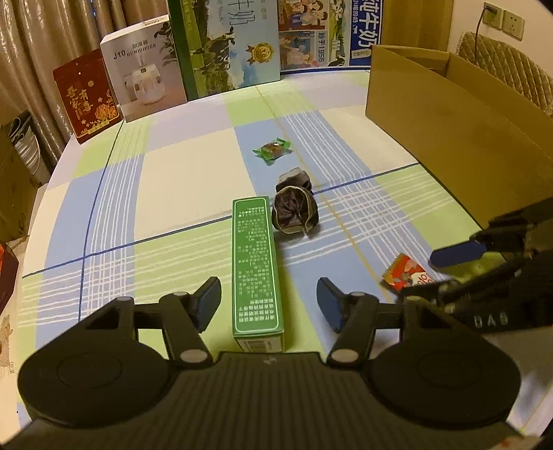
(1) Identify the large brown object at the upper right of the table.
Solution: A cardboard box
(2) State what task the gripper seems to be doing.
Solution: Picking up a long green box
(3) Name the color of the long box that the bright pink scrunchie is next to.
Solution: Green, but the scrunchie is dark brown, not pink.
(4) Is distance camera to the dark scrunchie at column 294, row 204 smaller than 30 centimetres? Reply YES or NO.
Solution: YES
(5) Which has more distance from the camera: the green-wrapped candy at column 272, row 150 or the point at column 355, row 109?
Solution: The point at column 355, row 109 is deeper.
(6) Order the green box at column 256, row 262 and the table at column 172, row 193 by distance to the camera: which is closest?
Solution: The green box.
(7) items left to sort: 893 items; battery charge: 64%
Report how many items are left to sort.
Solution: 893 items
